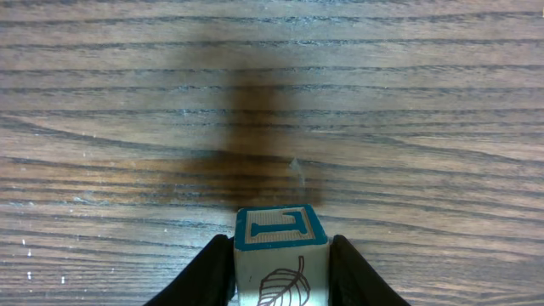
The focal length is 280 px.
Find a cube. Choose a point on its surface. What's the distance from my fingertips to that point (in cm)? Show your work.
Where the fingertips would meet: at (269, 251), depth: about 9.5 cm
Cube: at (280, 237), depth: about 8.5 cm
Ahead = object depth - fingertip depth = 8.5 - 9.5 = -1.0 cm
Right of the fingertips: about 0.3 cm
Down from the fingertips: about -0.8 cm
Straight-line distance = sqrt(ahead^2 + right^2 + down^2) = sqrt((-1.0)^2 + 0.3^2 + (-0.8)^2) = 1.3 cm
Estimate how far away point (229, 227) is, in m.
0.113
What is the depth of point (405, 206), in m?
0.117
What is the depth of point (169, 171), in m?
0.106
